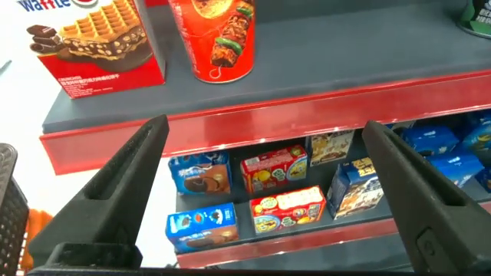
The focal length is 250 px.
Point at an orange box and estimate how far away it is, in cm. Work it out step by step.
Pixel: (284, 210)
Endpoints: (252, 217), (326, 201)
Size in pixels = sqrt((326 - 252)**2 + (217 - 201)**2) = 76 px
Real size ~ 15.5 cm
Distance = focal length * real size / size in pixels = 250 * 15.5 / 76 = 51.0 cm
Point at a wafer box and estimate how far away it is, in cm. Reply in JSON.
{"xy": [86, 34], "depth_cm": 20.8}
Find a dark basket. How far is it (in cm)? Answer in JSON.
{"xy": [14, 209], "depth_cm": 28.7}
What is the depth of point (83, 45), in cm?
21.4
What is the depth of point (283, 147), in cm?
62.4
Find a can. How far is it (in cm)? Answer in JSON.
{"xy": [215, 22], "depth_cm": 21.0}
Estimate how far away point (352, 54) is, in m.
0.270
